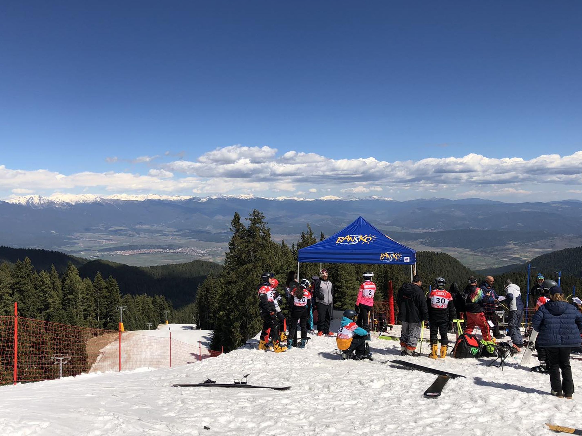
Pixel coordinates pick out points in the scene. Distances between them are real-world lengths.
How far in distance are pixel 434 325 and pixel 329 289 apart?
163 inches

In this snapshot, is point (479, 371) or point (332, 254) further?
point (332, 254)

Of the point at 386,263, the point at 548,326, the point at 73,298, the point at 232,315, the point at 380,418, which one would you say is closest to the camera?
the point at 380,418

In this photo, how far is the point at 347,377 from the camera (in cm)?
842

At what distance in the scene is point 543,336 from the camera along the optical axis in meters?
6.99

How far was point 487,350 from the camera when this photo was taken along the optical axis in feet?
32.2

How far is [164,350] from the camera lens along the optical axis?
33470 mm

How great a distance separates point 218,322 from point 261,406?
2693 centimetres

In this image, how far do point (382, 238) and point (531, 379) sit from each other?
25.2ft

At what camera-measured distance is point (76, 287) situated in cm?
6011

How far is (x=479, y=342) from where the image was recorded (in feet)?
32.6

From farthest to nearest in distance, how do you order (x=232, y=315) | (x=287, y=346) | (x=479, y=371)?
(x=232, y=315), (x=287, y=346), (x=479, y=371)

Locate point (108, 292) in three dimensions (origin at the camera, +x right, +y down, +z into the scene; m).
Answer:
(-32.47, 13.46, 68.61)

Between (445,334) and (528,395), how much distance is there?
3.12 metres

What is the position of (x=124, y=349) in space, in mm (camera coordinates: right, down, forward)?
(-15036, 11901, 34644)

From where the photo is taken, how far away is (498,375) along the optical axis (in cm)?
823

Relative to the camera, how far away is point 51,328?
43.8 m

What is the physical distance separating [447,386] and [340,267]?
27118 mm

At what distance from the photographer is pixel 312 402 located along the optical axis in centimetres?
678

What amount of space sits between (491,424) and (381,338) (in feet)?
25.2

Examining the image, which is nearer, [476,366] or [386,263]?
[476,366]

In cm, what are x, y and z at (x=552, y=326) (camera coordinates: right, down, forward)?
(466, 194, 692)

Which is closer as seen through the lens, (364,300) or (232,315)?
(364,300)
